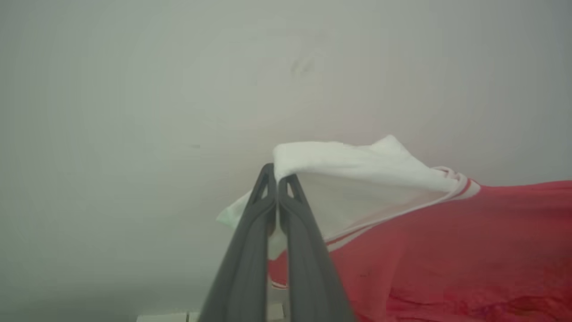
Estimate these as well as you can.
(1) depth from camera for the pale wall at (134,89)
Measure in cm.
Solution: I'd say 21.8 cm.
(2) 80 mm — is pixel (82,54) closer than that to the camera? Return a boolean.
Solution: false
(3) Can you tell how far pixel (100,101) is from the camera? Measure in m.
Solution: 0.219 m from the camera.
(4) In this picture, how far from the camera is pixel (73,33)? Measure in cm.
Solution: About 19.1 cm.
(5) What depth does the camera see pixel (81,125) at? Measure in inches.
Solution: The depth is 8.9 in.
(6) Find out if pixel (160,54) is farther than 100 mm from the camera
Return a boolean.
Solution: true
